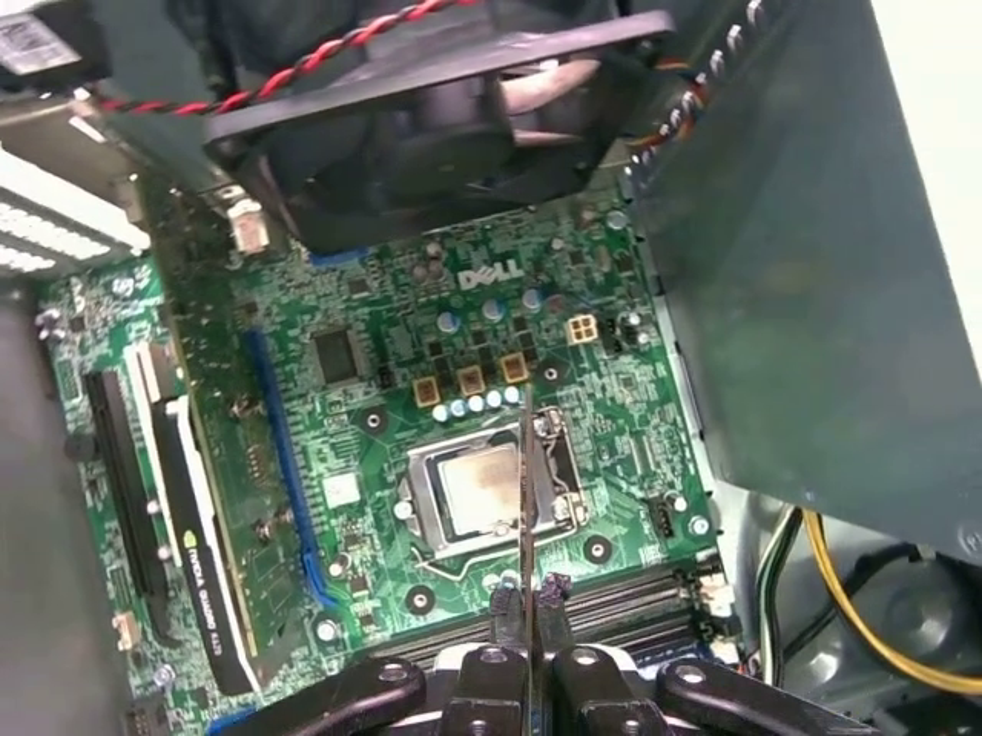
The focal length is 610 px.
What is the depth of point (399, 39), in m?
0.108
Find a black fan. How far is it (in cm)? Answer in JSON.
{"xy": [485, 108], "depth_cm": 14.2}
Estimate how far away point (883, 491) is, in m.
0.151
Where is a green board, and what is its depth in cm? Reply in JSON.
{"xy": [568, 256], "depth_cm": 25.5}
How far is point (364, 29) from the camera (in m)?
0.102
